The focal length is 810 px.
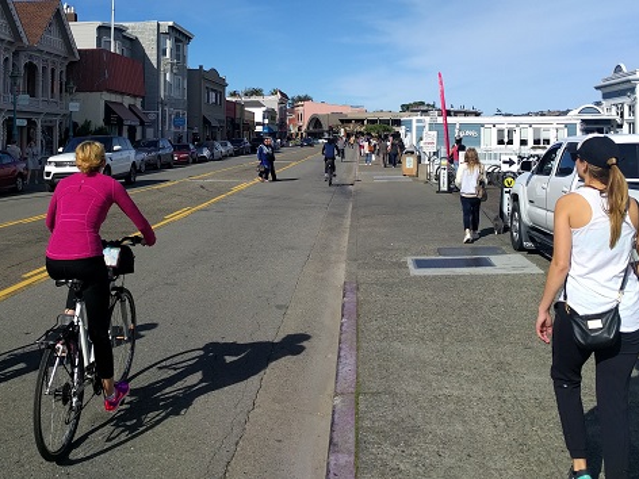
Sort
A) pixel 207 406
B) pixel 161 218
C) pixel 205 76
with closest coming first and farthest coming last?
pixel 207 406 → pixel 161 218 → pixel 205 76

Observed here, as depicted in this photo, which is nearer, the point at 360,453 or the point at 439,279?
the point at 360,453

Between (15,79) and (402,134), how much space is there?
97.1ft

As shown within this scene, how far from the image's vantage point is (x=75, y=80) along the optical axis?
51.2 metres

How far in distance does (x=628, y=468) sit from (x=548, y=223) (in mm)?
6637

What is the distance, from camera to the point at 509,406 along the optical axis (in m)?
5.56

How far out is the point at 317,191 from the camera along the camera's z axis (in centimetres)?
2632

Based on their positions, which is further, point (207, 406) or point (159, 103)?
point (159, 103)

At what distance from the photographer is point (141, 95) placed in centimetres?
5896

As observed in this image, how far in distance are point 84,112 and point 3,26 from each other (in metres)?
12.8

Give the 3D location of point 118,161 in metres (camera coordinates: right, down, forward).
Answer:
(-7.21, -2.79, 28.64)

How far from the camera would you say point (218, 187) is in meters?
27.3

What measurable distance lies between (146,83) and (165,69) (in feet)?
6.82

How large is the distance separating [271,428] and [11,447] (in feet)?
5.46

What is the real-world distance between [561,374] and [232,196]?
64.9 ft

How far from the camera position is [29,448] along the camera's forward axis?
16.0 feet

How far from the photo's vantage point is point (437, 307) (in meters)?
8.58

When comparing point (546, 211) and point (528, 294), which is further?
point (546, 211)

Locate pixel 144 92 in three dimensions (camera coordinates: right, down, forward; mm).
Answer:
(-13182, -11049, 60116)

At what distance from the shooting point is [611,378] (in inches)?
159

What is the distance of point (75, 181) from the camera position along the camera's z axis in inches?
195

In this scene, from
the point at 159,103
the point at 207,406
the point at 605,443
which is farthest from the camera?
the point at 159,103

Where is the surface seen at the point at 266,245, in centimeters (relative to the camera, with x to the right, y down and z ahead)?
(-92, 10, 1387)
